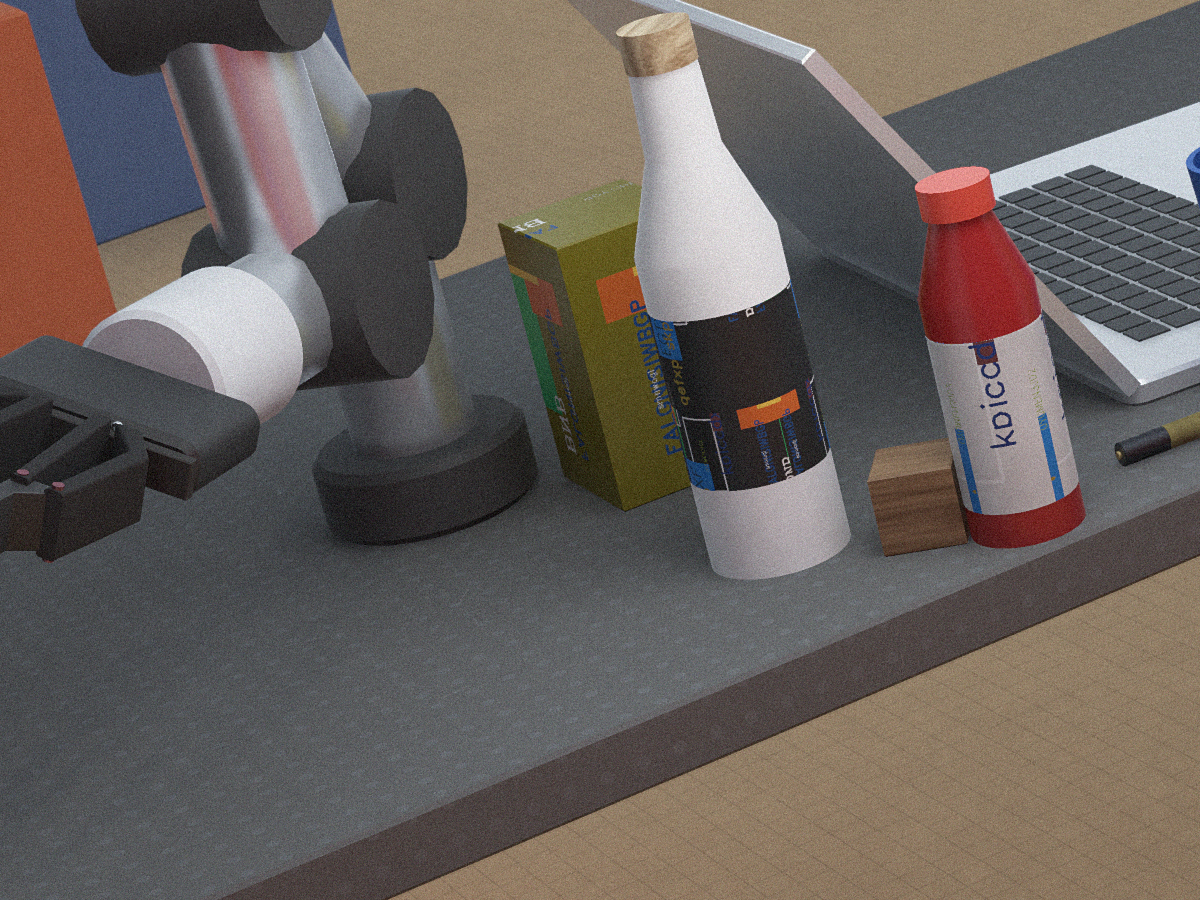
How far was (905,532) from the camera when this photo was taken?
61.54 inches

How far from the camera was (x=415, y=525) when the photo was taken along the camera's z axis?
67.57 inches

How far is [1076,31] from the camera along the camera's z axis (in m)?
4.93

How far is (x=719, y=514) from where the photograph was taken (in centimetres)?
157.7

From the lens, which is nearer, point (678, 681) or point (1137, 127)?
point (678, 681)

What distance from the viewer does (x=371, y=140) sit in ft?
5.48

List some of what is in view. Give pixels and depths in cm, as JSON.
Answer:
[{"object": "bottle", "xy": [726, 326], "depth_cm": 154.2}, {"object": "block", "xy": [917, 498], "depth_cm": 155.7}]

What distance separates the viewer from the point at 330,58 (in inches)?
64.92

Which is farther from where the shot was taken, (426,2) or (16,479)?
(426,2)

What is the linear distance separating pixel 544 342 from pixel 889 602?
259 millimetres

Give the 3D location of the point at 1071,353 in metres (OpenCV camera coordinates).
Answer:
(0.205, -0.042, 1.670)

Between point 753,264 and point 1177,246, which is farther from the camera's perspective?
point 1177,246

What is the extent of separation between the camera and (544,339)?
67.36 inches

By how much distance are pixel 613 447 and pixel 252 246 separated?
0.19 m

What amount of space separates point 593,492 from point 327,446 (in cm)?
13.3

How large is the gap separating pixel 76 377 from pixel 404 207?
0.742 ft

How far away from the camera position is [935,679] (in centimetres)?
312.6

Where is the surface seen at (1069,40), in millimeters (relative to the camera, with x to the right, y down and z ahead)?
(600, -523, 4900)
